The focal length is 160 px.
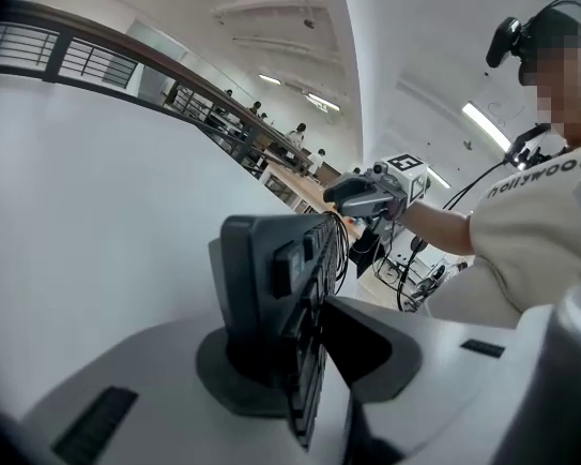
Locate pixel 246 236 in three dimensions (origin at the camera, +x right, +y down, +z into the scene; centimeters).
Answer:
(-1.5, 0.1, 5.4)

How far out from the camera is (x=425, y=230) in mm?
301

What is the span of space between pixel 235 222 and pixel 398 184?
0.908 ft

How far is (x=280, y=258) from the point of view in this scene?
0.199 ft

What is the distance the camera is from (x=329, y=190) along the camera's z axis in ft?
0.87

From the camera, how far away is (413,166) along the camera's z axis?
0.728 feet

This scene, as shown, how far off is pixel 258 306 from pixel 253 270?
0.01m

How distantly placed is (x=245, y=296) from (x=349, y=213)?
0.706 ft

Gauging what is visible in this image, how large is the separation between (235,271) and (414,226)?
395 mm

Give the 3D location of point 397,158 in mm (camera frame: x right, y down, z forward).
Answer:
(202, -140, 250)

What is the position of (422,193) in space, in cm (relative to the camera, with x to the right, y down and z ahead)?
(24.4, -7.0, 23.9)

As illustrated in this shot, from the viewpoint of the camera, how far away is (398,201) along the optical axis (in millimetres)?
226

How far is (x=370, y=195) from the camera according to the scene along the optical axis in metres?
0.23

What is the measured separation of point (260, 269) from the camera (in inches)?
2.25

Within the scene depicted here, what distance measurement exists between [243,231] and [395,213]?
0.28 m

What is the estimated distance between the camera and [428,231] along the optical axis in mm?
298

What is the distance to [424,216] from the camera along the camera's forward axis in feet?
0.95
